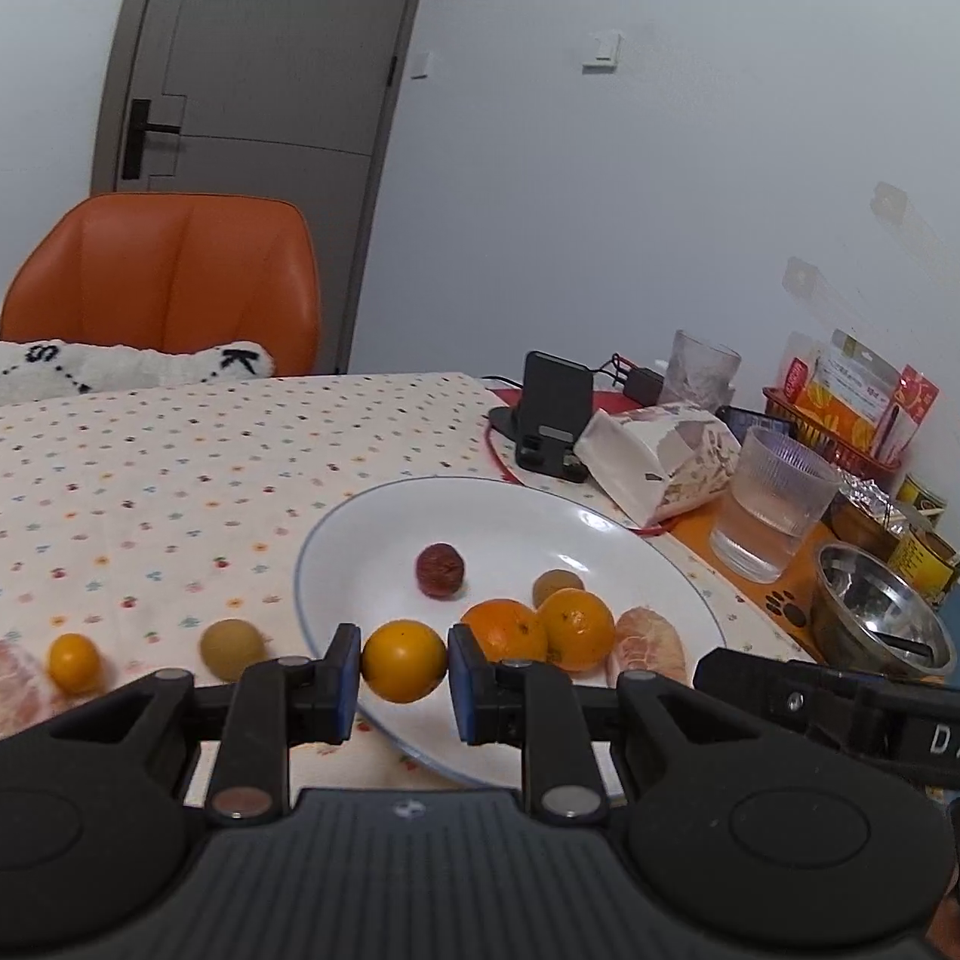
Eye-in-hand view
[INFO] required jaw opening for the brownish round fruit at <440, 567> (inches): 1.0
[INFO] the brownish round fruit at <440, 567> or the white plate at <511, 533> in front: brownish round fruit
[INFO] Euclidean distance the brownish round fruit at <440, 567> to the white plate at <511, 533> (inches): 2.5
